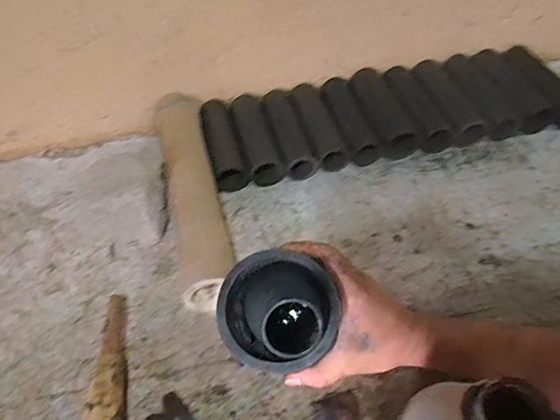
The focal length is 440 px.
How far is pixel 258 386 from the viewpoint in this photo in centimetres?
48.3

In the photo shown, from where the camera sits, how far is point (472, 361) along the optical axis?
382 mm

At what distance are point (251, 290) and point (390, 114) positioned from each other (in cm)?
42.8

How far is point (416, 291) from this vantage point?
54.9 cm

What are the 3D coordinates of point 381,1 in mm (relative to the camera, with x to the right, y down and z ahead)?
(159, -327, 693)

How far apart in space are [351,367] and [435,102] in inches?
19.66

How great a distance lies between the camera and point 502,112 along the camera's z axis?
2.296ft

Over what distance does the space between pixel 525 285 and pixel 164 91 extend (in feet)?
2.009

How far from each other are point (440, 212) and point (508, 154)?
0.173 metres

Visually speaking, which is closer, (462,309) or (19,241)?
(462,309)

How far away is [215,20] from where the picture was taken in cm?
68.5

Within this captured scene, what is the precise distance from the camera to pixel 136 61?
0.702m

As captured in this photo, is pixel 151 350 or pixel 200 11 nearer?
pixel 151 350

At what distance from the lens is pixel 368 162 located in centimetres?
68.6

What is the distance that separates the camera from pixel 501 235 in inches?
23.43

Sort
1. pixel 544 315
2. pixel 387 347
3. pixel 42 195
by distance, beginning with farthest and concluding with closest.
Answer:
1. pixel 42 195
2. pixel 544 315
3. pixel 387 347

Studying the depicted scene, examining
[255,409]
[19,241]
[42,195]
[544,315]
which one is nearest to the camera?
[255,409]

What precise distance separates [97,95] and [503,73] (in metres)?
0.681

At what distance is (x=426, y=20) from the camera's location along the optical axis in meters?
0.726

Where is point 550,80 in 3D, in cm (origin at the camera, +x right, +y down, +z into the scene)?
(44.7, -21.5, 73.4)

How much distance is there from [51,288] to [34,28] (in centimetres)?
38.8

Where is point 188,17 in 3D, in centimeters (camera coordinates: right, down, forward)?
(-14.0, -29.3, 67.3)

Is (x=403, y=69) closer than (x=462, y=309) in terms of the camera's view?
No
